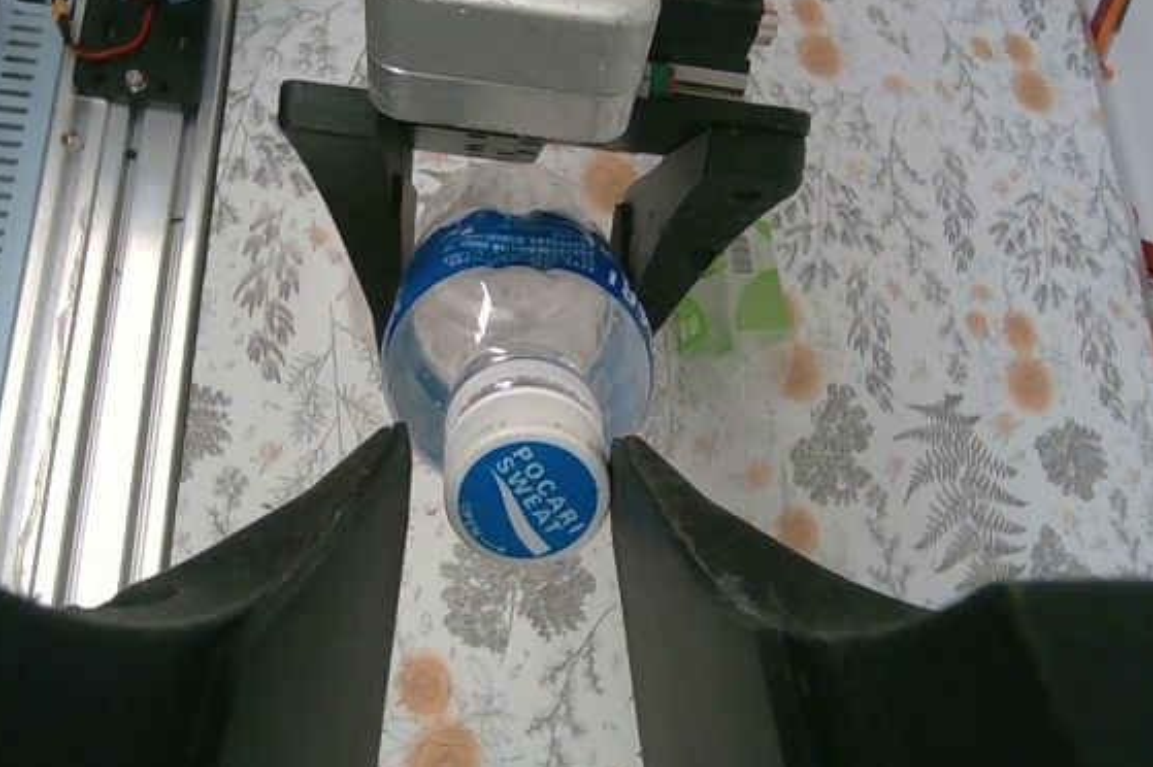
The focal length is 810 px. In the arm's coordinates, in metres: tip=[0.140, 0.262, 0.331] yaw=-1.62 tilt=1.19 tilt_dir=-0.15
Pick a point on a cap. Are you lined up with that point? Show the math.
Cap: pixel (524, 431)
Going straight down, the gripper lands at: (508, 451)
Gap right in the image ≈ -0.001 m
Gap up in the image ≈ 0.000 m
Image right, in the arm's axes = (cos(yaw), sin(yaw)) = (cos(-1.62), sin(-1.62)) = (-0.049, -0.999)
Image up, in the arm's axes = (-sin(yaw), cos(yaw)) = (0.999, -0.049)
Move = gap right * image right + gap up * image up = -0.001 * (-0.049, -0.999) + 0.000 * (0.999, -0.049) = (0.000, 0.001) m
Goal = tip + move = (0.140, 0.262) + (0.000, 0.001) = (0.140, 0.263) m
Distance to move = sqrt(0.000^2 + 0.001^2) = 0.001 m
Lined up (within 0.02 m)? 0.001 < 0.02, so yes
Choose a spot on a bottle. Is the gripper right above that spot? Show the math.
Bottle: pixel (516, 349)
Going straight down, the gripper lands at: (508, 451)
Gap right in the image ≈ 0.003 m
Gap up in the image ≈ 0.021 m
Image right, in the arm's axes = (cos(yaw), sin(yaw)) = (cos(-1.62), sin(-1.62)) = (-0.049, -0.999)
Image up, in the arm's axes = (-sin(yaw), cos(yaw)) = (0.999, -0.049)
Move = gap right * image right + gap up * image up = 0.003 * (-0.049, -0.999) + 0.021 * (0.999, -0.049) = (0.021, -0.004) m
Goal = tip + move = (0.140, 0.262) + (0.021, -0.004) = (0.161, 0.258) m
Distance to move = sqrt(0.021^2 + (-0.004)^2) = 0.021 m
Lined up (within 0.02 m)? 0.021 >= 0.02, so no
